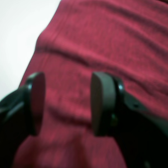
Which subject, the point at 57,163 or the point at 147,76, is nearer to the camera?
the point at 57,163

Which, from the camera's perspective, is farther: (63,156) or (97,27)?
(97,27)

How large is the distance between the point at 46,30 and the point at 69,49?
4.2cm

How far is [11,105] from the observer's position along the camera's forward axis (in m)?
0.078

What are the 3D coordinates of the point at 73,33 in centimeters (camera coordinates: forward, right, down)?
(21.2, -1.5, -7.0)

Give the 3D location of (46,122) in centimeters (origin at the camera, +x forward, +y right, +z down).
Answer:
(16.0, -4.1, 4.2)

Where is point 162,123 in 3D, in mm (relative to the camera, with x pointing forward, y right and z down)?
(67, 33, 17)

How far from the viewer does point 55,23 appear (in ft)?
0.701

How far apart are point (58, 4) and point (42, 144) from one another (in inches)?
7.83

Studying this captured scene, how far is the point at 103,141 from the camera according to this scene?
0.528ft

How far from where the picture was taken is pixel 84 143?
0.157 metres

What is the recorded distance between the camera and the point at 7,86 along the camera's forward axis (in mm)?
169

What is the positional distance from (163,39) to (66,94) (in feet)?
0.531

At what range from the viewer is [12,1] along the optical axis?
0.222 metres

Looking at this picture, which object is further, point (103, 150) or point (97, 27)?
point (97, 27)

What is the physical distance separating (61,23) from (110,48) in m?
0.078

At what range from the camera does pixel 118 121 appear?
0.091m

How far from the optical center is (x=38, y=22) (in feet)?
0.694

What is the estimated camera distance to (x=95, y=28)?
0.730 ft

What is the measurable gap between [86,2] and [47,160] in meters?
0.225

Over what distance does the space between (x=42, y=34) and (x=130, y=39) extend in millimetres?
122
